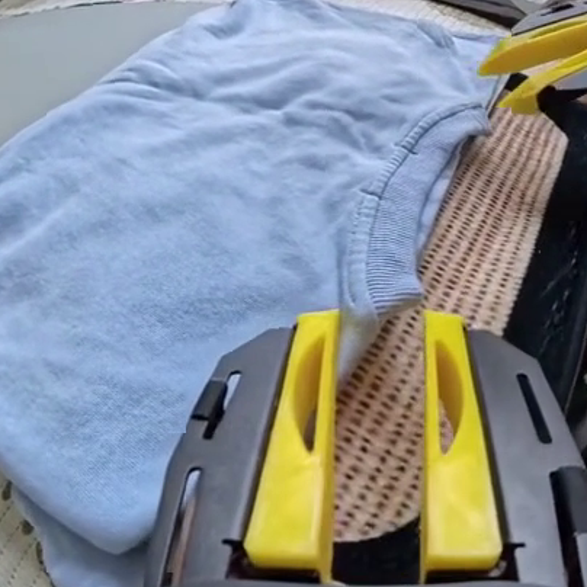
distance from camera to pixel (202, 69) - 57 cm
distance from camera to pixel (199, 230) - 39 cm
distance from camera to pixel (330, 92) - 52 cm
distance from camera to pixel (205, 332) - 34 cm
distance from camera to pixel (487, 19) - 83 cm
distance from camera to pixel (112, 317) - 33 cm
